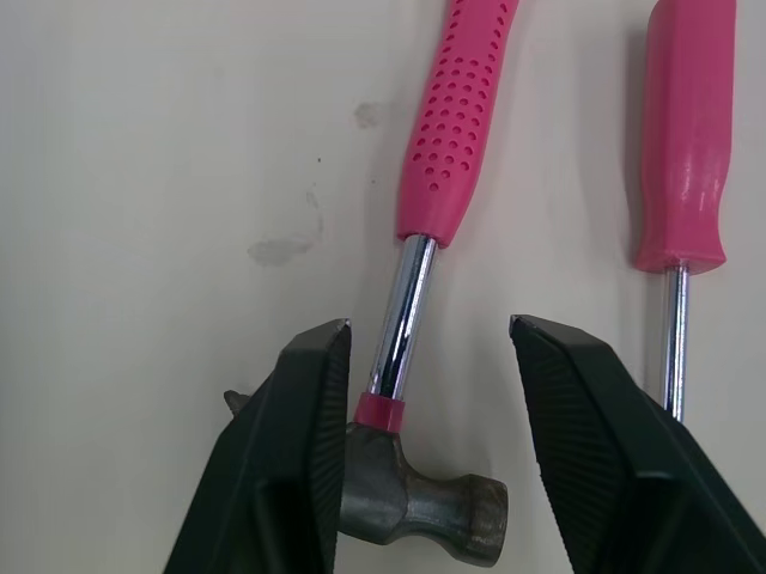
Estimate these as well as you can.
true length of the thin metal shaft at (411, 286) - 4.2cm
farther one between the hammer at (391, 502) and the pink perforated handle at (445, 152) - the pink perforated handle
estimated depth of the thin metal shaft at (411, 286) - 11.9cm
